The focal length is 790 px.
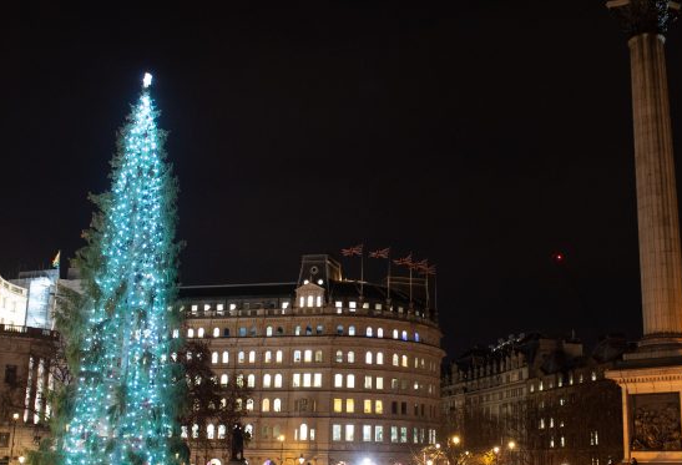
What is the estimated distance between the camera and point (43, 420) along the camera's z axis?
85.9 ft

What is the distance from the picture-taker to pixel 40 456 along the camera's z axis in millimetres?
22114

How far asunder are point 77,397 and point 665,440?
25467mm

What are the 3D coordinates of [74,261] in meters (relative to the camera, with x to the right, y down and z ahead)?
(-8.03, 0.90, 24.28)

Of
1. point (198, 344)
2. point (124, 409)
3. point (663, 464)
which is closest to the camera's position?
point (124, 409)

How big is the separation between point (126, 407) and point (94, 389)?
3.50 ft

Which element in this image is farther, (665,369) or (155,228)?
(665,369)

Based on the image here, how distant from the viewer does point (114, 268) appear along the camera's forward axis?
23.3 m

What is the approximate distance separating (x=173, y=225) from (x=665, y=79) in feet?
92.4

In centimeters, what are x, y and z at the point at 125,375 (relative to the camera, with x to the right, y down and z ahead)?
(-615, 412, 2269)

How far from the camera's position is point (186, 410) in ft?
79.6

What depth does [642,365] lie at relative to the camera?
116 feet

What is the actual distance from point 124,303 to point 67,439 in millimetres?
4085

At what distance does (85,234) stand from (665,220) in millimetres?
27819

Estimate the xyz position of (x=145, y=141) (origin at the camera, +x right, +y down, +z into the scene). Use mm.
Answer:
(-5954, -2749, 24658)

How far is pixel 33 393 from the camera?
7815 cm

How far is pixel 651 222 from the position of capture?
38.6m

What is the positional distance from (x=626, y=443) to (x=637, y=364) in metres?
3.90

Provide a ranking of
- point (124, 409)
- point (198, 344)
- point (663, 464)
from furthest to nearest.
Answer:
1. point (198, 344)
2. point (663, 464)
3. point (124, 409)

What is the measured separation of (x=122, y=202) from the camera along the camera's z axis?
23773 mm

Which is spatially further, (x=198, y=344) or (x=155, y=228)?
(x=198, y=344)

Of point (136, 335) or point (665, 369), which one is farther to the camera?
point (665, 369)

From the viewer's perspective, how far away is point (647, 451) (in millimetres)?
34558
